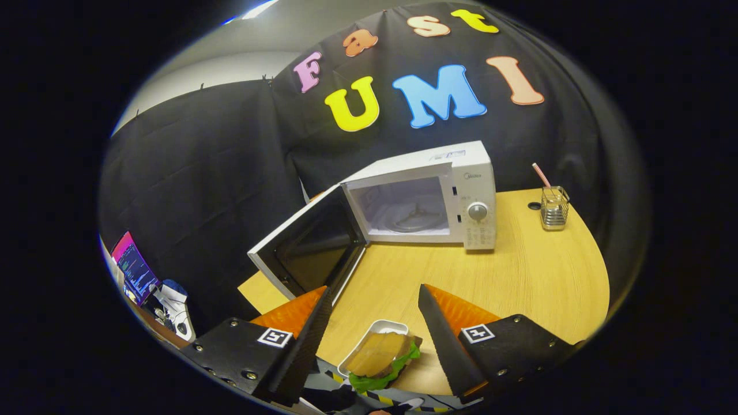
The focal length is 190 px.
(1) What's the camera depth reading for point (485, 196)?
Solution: I'd say 326 millimeters.
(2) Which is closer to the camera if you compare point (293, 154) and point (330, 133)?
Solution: Point (330, 133) is closer.
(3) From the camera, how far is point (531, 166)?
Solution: Roughly 552 millimeters from the viewpoint.
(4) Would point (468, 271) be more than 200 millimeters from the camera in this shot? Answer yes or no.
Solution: Yes
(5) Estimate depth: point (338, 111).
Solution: The camera is 842 millimeters from point (338, 111).
